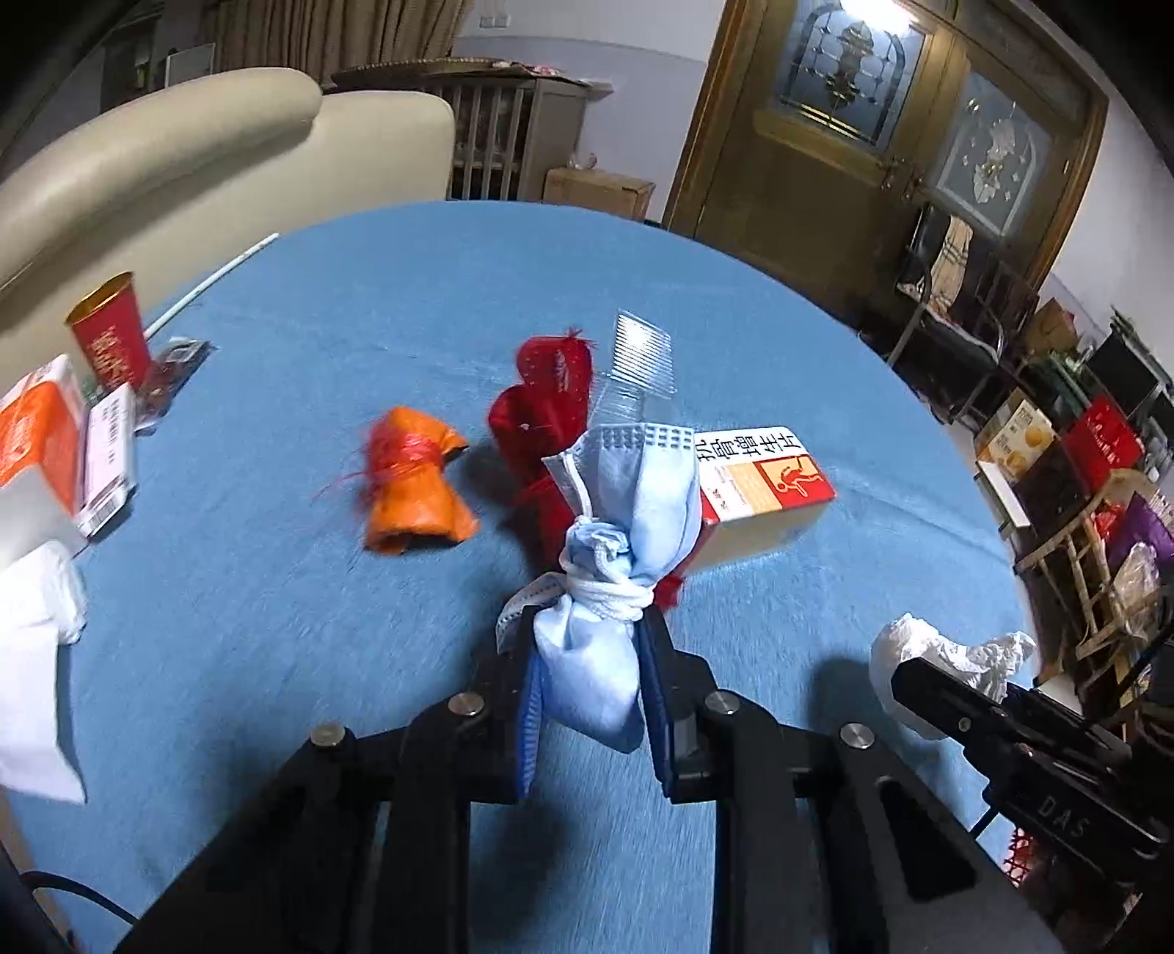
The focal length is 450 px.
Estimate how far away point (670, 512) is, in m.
0.108
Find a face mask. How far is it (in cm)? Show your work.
Pixel: (629, 478)
Opposite edges: (558, 721), (640, 424)
Span in pixels = sqrt((640 - 558)^2 + (721 - 424)^2) = 308 px
Physical span: about 7.6 cm
Depth = focal length * physical span / span in pixels = 450 * 7.6 / 308 = 11.1 cm
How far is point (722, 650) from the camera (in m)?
0.180
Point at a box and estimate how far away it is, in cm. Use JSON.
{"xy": [596, 190], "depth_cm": 167.1}
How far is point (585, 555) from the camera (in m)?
0.107
